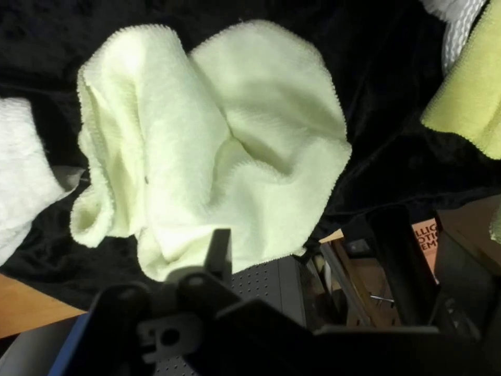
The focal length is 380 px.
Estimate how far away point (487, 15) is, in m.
0.212
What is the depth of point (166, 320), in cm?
11.0
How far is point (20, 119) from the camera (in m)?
0.225
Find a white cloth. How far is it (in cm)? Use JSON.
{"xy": [216, 148], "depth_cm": 21.5}
